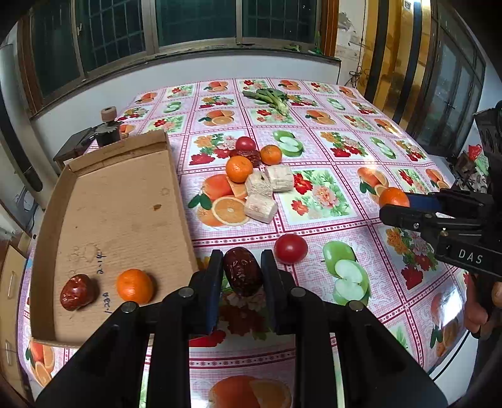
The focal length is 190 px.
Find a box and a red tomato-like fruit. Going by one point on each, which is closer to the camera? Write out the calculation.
Box: pixel (114, 216), depth: about 21.3 cm
Red tomato-like fruit: pixel (290, 248), depth: about 17.1 cm
Depths: 17.1 < 21.3
Answer: red tomato-like fruit
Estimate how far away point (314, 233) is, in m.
0.208
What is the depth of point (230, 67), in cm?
108.2
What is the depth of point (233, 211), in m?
0.229
